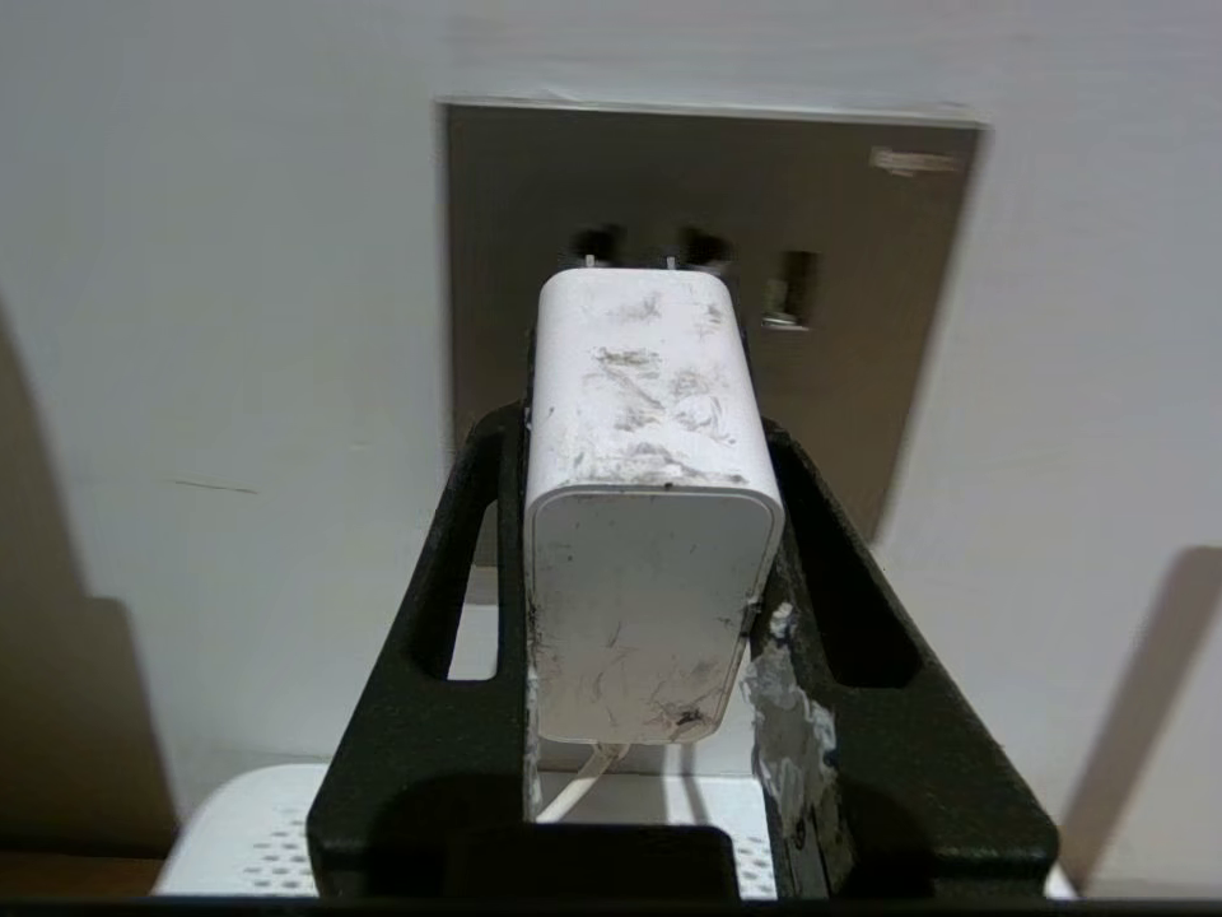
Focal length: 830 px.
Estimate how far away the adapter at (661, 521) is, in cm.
9.3
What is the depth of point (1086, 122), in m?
0.14
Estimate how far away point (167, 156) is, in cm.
15.5
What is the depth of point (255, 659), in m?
0.21
